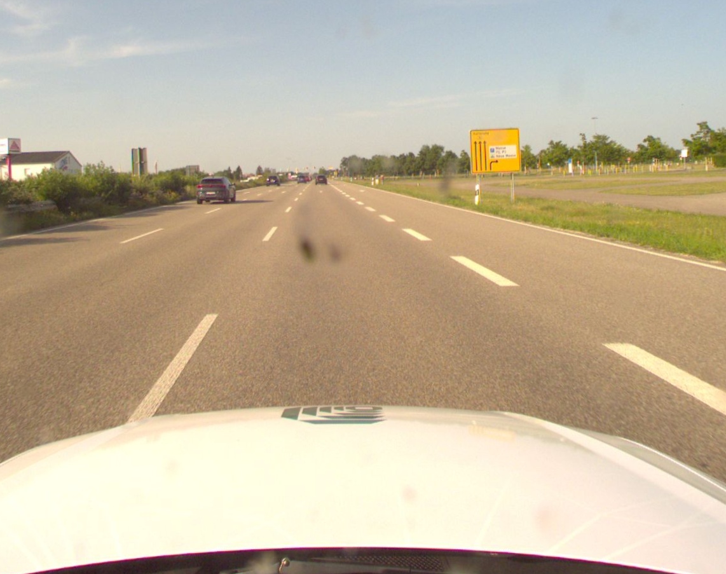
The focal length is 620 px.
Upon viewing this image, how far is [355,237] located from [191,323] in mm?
9096

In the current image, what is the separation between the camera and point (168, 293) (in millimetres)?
8250

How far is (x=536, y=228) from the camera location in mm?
17256

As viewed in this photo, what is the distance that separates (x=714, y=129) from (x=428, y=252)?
80.3m

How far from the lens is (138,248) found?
13.5 meters

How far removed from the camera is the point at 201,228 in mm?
18632

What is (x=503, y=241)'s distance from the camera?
46.5 feet

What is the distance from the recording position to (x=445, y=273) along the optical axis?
9.77m

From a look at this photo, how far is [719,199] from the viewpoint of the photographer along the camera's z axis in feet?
117

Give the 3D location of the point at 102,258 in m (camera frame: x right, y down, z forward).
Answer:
(-5.19, -0.57, 12.00)

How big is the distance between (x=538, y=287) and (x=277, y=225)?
39.3ft

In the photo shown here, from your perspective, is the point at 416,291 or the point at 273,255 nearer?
the point at 416,291

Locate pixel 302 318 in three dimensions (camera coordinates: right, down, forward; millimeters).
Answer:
(-685, 308, 6874)

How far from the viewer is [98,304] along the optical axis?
301 inches

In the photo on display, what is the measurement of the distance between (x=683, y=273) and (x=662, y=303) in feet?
8.23

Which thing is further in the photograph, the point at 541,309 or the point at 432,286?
the point at 432,286

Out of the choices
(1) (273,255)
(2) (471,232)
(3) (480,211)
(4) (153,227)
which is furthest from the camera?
(3) (480,211)

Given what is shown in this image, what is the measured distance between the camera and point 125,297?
26.2 feet

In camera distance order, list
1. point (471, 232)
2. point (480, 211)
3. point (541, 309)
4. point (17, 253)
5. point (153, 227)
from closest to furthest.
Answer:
point (541, 309) → point (17, 253) → point (471, 232) → point (153, 227) → point (480, 211)

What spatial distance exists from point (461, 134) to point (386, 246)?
19.1 metres

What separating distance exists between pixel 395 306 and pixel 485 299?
1.22 metres

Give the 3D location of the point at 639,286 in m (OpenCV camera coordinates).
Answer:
(3.61, -0.06, 8.51)
